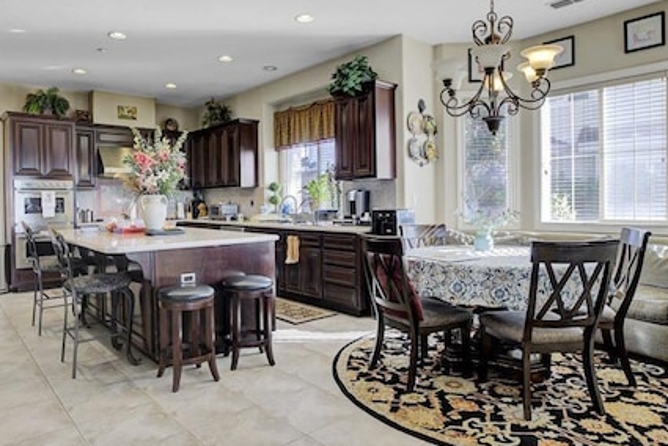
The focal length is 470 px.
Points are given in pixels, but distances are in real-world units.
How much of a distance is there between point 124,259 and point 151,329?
26.5 inches

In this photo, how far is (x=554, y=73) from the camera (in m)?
5.01

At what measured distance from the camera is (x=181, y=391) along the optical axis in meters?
2.77

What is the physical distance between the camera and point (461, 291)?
2.76 metres

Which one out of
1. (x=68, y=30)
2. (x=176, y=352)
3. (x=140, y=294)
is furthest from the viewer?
(x=68, y=30)

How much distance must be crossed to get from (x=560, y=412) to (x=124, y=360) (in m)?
2.78

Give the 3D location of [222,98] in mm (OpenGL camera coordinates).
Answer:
(-1868, 2074, -7632)

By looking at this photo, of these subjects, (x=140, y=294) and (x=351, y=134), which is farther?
(x=351, y=134)

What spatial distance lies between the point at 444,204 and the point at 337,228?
4.26 feet

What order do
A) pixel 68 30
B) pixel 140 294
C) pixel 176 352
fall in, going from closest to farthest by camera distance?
pixel 176 352 < pixel 140 294 < pixel 68 30

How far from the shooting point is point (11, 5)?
3.74m

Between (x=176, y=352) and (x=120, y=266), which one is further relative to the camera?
(x=120, y=266)

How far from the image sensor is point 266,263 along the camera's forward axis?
3624 mm

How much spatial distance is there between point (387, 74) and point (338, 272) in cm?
220

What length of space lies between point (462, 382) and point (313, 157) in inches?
154

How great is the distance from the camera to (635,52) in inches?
177

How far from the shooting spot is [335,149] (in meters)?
5.43

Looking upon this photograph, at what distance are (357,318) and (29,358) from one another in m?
2.80

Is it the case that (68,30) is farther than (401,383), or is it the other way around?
(68,30)

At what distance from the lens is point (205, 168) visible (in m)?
7.39

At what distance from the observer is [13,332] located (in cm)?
400

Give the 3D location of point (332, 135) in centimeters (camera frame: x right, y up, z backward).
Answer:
(-4, 109, -586)

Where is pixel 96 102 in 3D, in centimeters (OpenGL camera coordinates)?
(-356, 180, -671)
